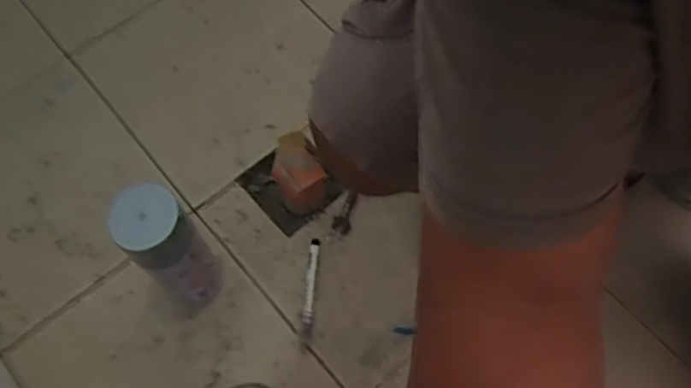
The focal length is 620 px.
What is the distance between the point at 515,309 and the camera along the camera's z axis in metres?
0.269

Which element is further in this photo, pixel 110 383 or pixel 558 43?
pixel 110 383

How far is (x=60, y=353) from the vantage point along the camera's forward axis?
2.284 feet

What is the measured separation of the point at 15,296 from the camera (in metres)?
0.728

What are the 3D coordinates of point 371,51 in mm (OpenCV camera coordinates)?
(16, -86, 373)

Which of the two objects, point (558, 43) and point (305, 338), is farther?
point (305, 338)

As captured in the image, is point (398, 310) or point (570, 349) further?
point (398, 310)

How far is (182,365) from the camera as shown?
69.4cm

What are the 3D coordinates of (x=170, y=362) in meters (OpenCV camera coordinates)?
(-0.196, 0.190, 0.697)

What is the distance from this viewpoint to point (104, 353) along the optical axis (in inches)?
27.62

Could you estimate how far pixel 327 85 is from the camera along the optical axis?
1.293ft

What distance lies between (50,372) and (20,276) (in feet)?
0.413

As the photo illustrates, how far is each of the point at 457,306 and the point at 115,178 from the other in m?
0.608

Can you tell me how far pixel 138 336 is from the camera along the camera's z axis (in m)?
0.705

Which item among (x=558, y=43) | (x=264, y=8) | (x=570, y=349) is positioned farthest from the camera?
(x=264, y=8)

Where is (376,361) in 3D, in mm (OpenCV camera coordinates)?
(34, 184, 684)

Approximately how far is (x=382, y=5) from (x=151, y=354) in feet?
1.643

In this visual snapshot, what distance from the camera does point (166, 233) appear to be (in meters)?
0.530

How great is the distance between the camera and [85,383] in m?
0.683

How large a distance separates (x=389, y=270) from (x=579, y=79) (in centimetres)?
52.0

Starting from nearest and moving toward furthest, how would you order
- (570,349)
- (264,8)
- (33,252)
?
(570,349)
(33,252)
(264,8)

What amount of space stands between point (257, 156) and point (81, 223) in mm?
225

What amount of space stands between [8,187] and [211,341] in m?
0.337
